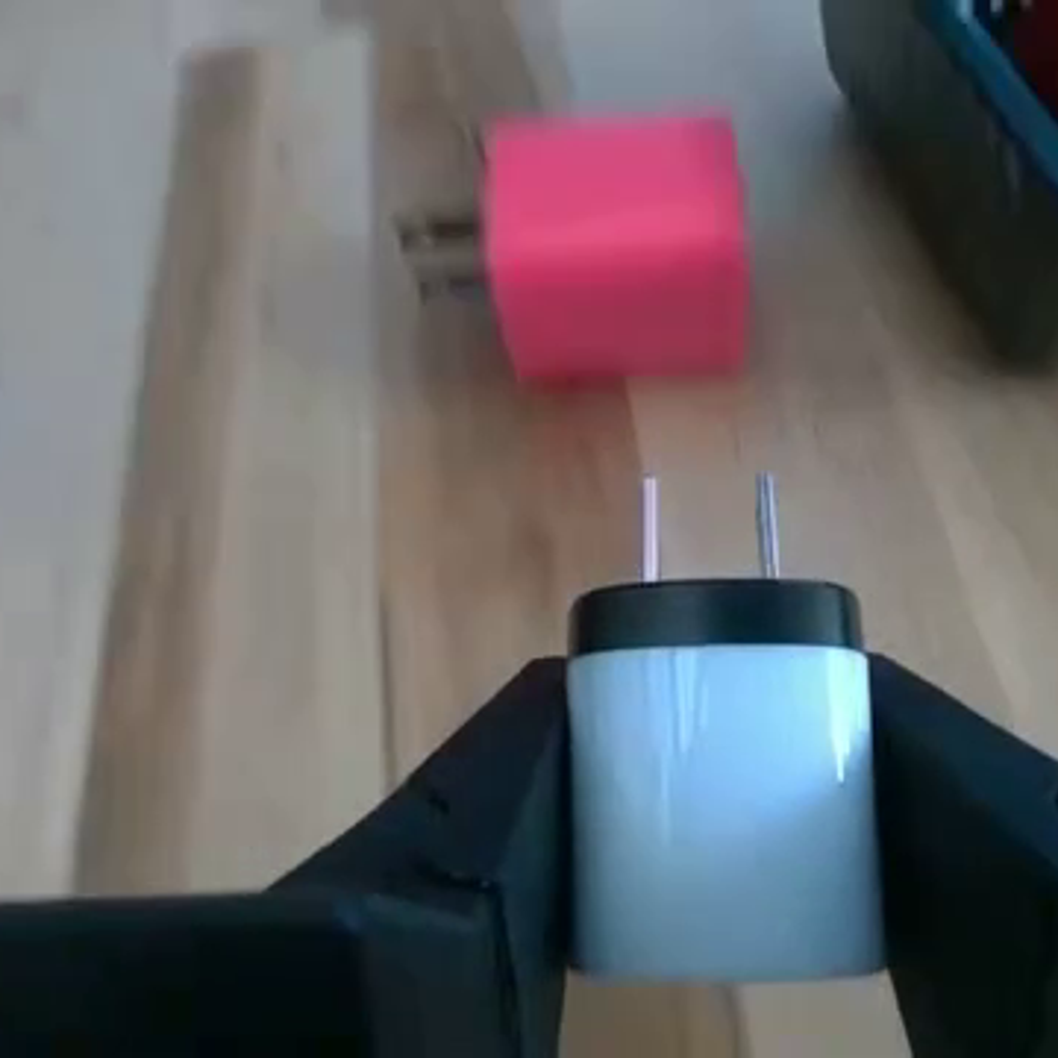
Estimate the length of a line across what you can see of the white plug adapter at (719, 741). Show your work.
True size ≈ 3.3 cm
Opposite edges: (713, 579), (730, 978)
Size in pixels = √((730 - 713)² + (978 - 579)²) = 399 px
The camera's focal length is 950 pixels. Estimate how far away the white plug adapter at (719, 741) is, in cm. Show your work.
Distance from the camera = focal length × true size / size in pixels = 950 × 3.3 / 399 = 7.9 cm
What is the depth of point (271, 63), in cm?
21.9
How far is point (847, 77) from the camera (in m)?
0.18
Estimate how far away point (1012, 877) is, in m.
0.07
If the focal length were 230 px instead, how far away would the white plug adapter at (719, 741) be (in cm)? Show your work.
Distance from the camera = focal length × true size / size in pixels = 230 × 3.3 / 399 = 1.9 cm
